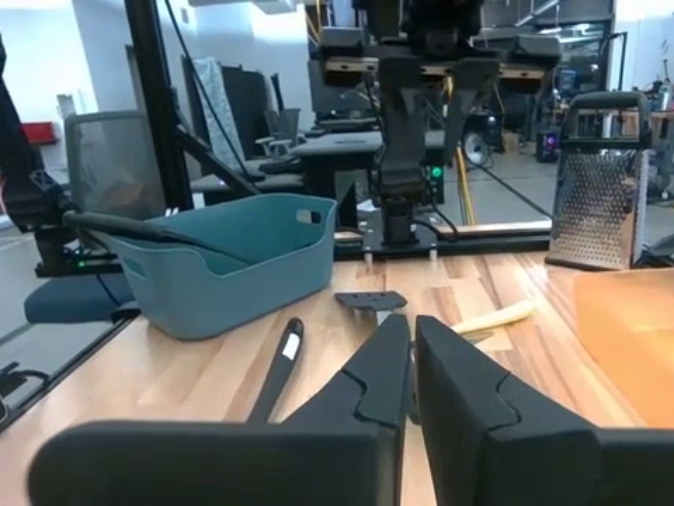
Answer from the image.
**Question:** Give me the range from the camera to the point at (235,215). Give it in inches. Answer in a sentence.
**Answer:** The point at (235,215) sits 28.2 in from the camera.

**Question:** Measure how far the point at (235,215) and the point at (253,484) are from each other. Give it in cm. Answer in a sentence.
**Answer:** A straight line from the point at (235,215) to the point at (253,484) would be 70.1 cm long.

